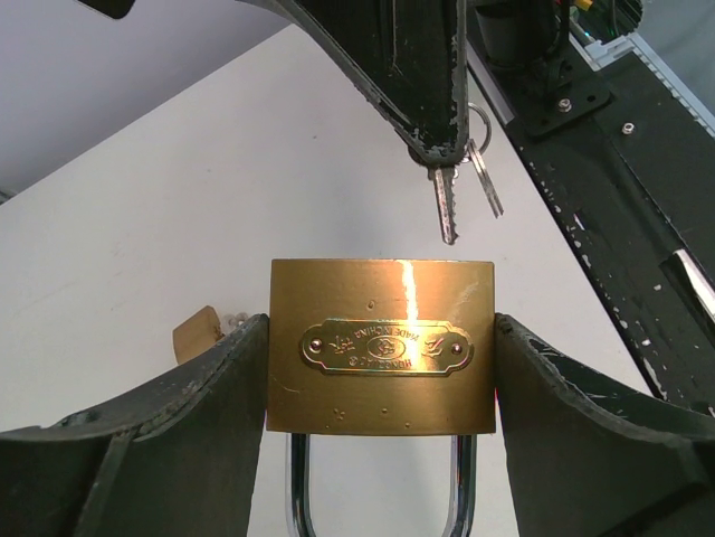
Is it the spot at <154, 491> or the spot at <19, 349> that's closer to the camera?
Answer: Should be the spot at <154, 491>.
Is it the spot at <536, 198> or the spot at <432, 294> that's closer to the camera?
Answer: Should be the spot at <432, 294>.
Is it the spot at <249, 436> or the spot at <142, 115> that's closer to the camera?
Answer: Should be the spot at <249, 436>.
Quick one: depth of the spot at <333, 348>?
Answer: Somewhere near 5.3 inches.
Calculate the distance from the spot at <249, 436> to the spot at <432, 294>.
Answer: About 2.4 inches, straight-line.
